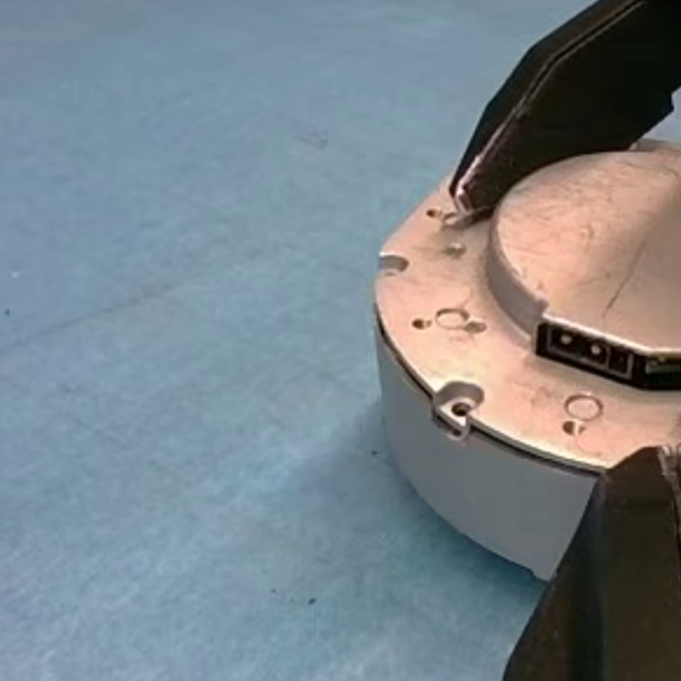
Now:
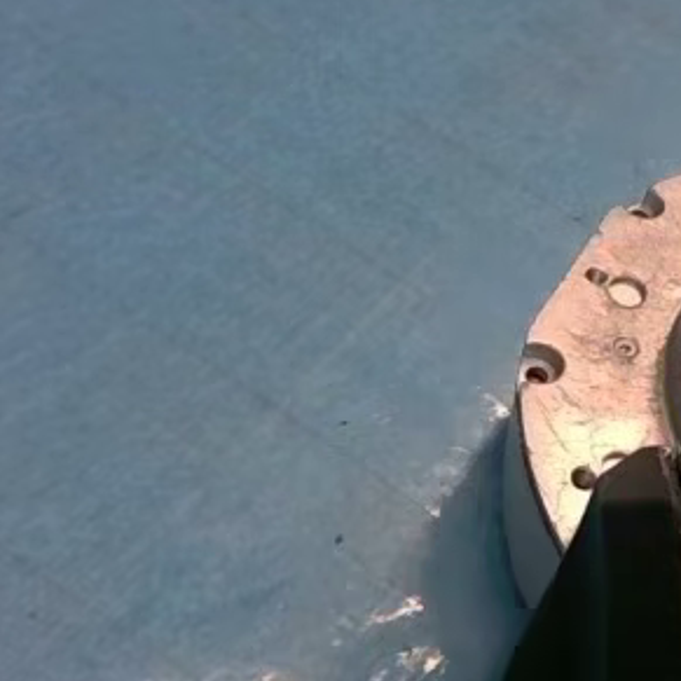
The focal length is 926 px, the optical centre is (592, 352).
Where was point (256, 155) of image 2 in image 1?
[331, 246]
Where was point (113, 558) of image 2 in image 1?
[214, 458]
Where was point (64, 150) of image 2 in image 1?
[200, 253]
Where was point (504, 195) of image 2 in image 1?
hidden
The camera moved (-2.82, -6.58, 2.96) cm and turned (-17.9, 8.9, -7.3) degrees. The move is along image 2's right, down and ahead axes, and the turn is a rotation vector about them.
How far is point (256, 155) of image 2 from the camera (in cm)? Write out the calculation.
Match in image 1: (331, 246)
Lens distortion: small
Corrected for the turn = (331, 246) rotated by (17.9, -8.9, 7.3) degrees = (169, -135)
Parallax in y = -135 - 155 = -290 px
Pixels from centre = -135 - 352 = -487 px
Depth = (focal length × move down - pixels from centre × move ahead) / parallax = (926 × (-6.58) - (-487) × 2.96) / (-290) = (-6093.08 - (-1441.52)) / (-290) = -4651.56 / (-290) = 16.0 cm
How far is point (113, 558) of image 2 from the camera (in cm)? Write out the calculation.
Match in image 1: (214, 458)
Lens distortion: too large to triangulate
Depth by eye ≈ 11.5 cm
